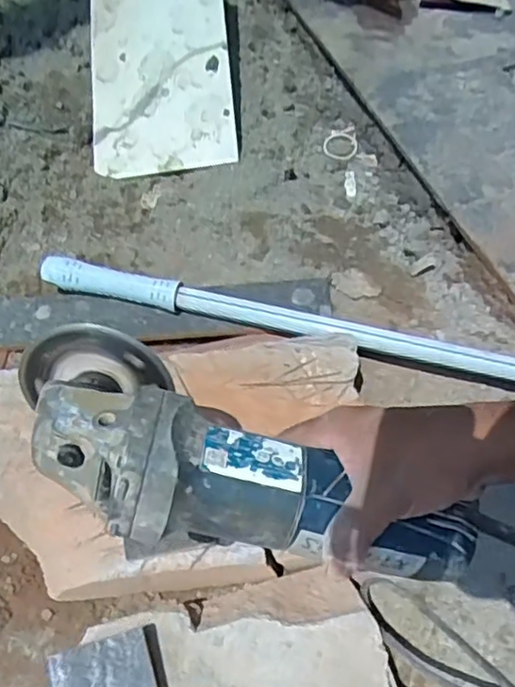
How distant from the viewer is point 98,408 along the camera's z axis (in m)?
0.347

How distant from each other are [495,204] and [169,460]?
565 mm

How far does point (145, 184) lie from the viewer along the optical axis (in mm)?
792

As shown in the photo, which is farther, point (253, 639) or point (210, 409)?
point (210, 409)

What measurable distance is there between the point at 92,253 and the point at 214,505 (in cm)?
48.8

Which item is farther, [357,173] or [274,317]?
[357,173]

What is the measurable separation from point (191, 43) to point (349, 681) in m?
0.734

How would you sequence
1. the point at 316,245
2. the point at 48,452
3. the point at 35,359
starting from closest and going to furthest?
1. the point at 48,452
2. the point at 35,359
3. the point at 316,245

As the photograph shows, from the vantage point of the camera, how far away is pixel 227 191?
2.493 feet

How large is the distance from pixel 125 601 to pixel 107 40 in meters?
0.673

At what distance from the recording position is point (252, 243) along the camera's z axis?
2.404 feet

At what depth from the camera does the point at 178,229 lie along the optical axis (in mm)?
751

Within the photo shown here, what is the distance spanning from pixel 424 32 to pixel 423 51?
0.041 meters

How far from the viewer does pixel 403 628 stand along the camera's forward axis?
1.772 ft

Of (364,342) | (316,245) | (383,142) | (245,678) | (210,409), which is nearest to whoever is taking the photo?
(245,678)

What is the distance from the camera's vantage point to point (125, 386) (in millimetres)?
395

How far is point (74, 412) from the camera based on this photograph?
343 mm

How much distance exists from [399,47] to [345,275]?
39.0cm

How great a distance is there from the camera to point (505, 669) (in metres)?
0.517

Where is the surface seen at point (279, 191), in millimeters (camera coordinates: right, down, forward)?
(25, -169, 772)

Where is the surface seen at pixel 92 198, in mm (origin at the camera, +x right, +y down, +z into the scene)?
(-193, -166, 791)

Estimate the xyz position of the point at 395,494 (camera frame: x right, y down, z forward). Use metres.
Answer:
(0.071, 0.078, 0.332)

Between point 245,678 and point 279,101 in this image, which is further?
point 279,101
